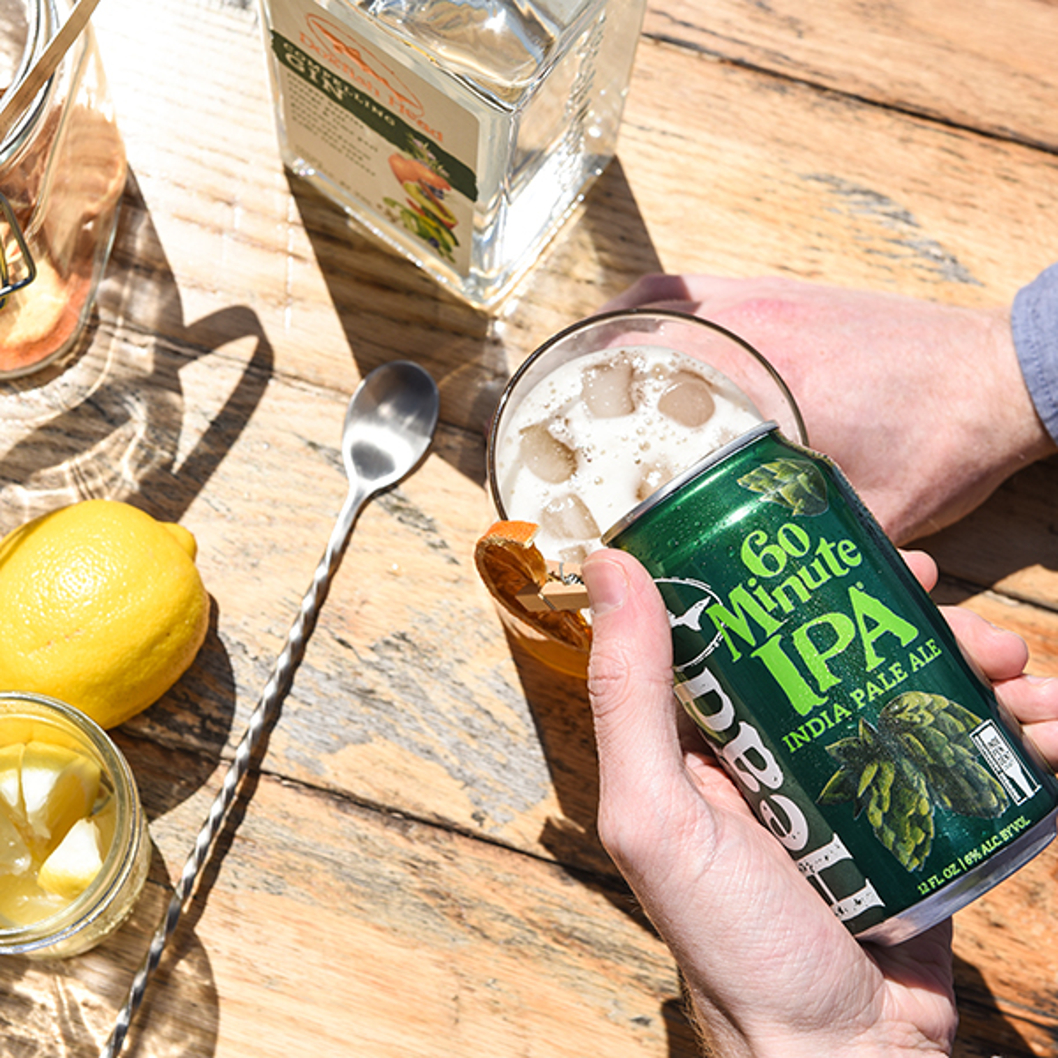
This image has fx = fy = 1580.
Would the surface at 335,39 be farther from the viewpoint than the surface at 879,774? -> Yes.
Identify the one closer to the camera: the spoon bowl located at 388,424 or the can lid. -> The can lid.
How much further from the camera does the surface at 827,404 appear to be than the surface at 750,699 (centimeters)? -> 12.5 centimetres.
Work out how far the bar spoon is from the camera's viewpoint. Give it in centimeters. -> 52.4 centimetres.
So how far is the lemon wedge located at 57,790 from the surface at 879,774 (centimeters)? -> 24.0 centimetres.
